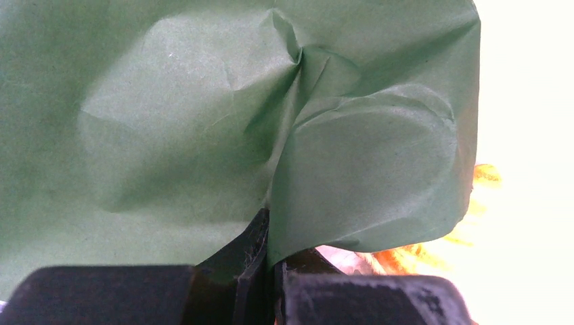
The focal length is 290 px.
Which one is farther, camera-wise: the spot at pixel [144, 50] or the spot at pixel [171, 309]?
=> The spot at pixel [144, 50].
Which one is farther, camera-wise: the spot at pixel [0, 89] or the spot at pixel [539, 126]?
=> The spot at pixel [539, 126].
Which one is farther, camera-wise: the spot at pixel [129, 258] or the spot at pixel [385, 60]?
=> The spot at pixel [129, 258].
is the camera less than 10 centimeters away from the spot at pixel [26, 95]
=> No.
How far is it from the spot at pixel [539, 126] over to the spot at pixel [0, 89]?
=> About 36.0 centimeters.
